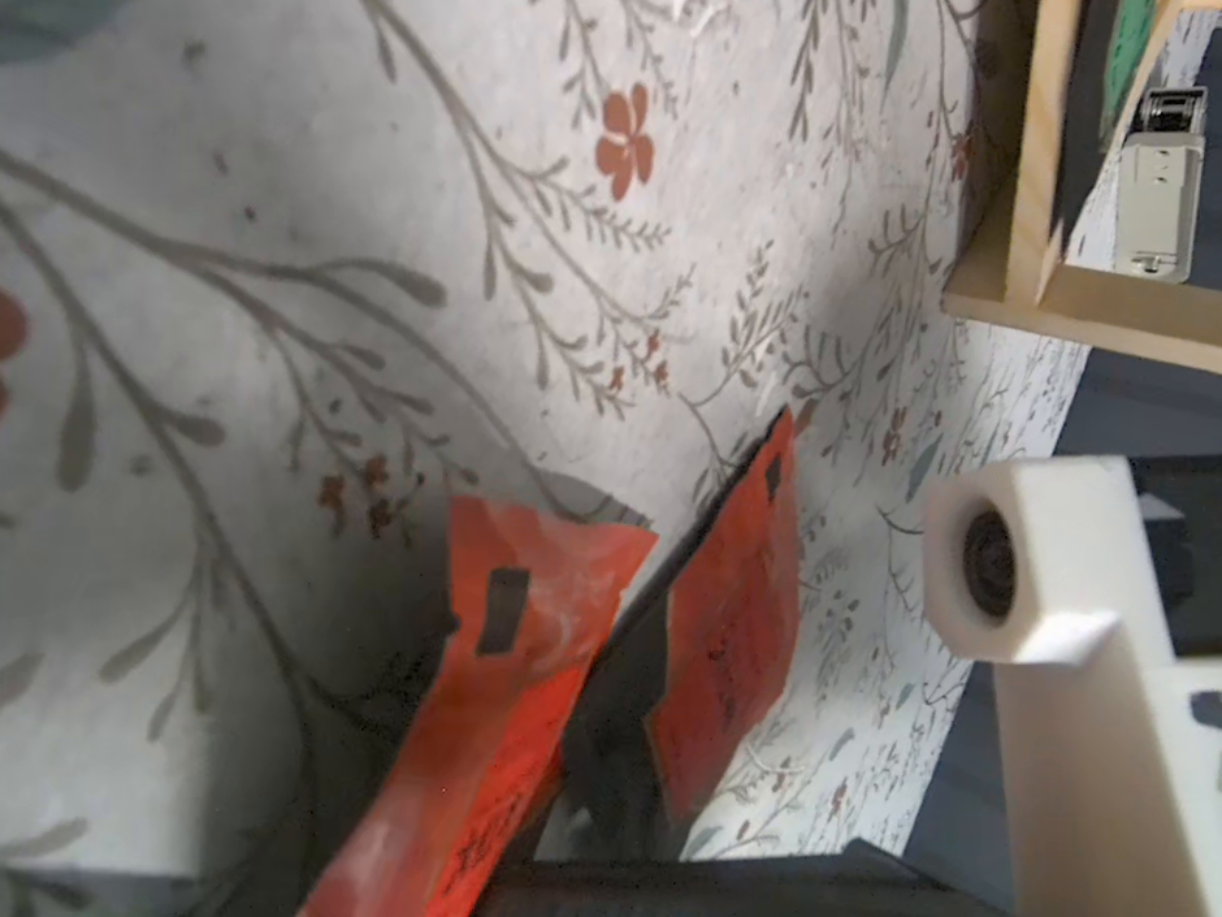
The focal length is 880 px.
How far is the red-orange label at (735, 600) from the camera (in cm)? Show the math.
True span ≈ 8.3 cm
Edge pixels: (703, 808), (760, 447)
Span in pixels = √((760 - 703)² + (808 - 447)²) = 365 px
Depth = focal length × true span / span in pixels = 880 × 8.3 / 365 = 20.0 cm
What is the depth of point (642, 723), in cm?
17.1
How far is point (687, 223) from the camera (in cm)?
13.7
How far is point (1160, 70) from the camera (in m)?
0.463
